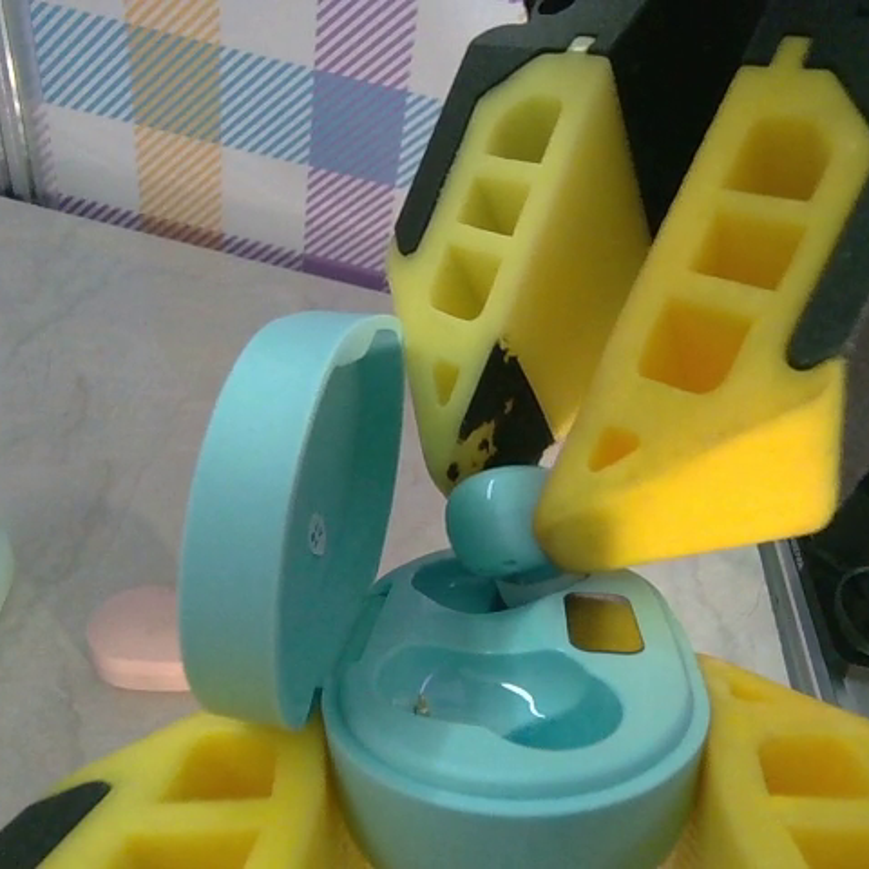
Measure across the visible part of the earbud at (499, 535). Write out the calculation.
Actual size ≈ 1.3 cm
Edges: (493, 469), (503, 577)
Size in the image = √((503 - 493)² + (577 - 469)²) = 108 px
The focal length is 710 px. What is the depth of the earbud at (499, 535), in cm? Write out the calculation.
Depth = focal length × actual size / size in the image = 710 × 1.3 / 108 = 8.5 cm
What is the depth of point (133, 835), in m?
0.053
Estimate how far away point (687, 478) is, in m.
0.078
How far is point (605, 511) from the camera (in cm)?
8.1
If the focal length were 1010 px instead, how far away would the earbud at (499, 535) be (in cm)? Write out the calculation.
Depth = focal length × actual size / size in the image = 1010 × 1.3 / 108 = 12.2 cm
